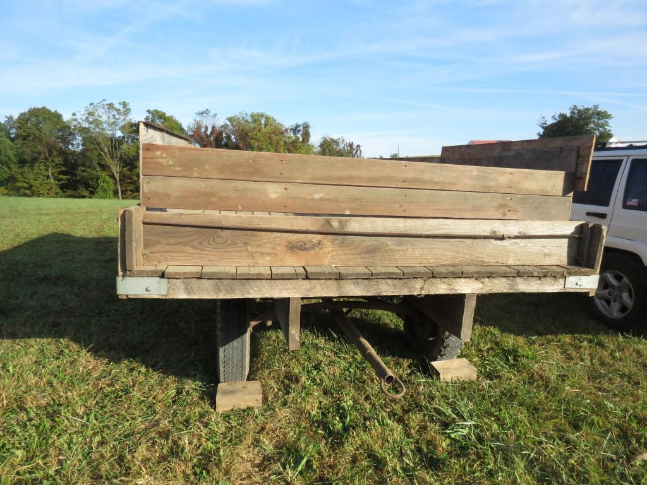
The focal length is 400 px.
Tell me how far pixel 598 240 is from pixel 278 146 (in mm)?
36500

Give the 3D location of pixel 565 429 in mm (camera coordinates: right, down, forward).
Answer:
(1596, 1234, 2637)

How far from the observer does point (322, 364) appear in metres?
3.44

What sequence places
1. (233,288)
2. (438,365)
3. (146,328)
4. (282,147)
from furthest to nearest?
(282,147), (146,328), (438,365), (233,288)

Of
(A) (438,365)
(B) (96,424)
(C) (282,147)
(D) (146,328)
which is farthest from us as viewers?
(C) (282,147)

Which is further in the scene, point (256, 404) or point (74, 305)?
point (74, 305)

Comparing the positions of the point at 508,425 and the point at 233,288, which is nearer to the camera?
the point at 233,288

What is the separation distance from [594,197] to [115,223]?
12.5 metres

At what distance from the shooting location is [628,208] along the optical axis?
426 centimetres

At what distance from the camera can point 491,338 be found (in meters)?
4.13

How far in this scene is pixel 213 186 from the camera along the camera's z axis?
216 centimetres

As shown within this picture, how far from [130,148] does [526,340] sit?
136 ft

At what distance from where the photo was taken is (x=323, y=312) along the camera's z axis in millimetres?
4797

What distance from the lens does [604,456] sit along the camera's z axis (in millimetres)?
2412

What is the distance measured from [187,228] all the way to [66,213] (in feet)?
52.5

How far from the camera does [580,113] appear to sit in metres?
33.5

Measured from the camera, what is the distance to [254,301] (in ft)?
11.1

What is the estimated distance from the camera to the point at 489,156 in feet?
12.8

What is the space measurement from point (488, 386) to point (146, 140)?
2.95 meters

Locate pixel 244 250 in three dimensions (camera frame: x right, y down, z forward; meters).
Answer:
(-0.43, 0.04, 2.21)

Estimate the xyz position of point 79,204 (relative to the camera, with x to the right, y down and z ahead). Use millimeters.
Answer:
(-12879, -1983, 21109)

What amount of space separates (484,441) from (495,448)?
7cm

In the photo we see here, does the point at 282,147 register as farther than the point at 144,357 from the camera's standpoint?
Yes
